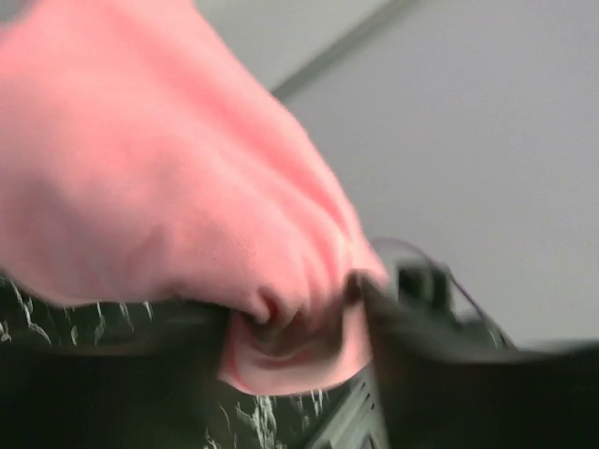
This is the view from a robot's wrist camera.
Of point (x=576, y=50) and point (x=381, y=302), the more remote from the camera is point (x=576, y=50).
The distance from point (x=407, y=378) to point (x=576, y=50) is 74.3 cm.
In this image, the depth of point (x=407, y=378) is roughly 8.7 cm.
